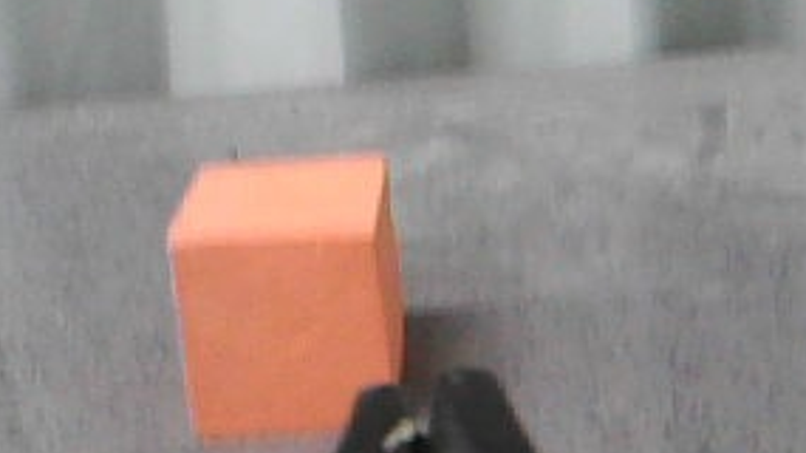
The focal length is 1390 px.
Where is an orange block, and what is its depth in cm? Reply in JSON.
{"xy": [281, 247], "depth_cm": 38.8}
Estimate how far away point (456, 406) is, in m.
0.106
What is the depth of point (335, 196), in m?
0.412
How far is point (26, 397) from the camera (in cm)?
44.1
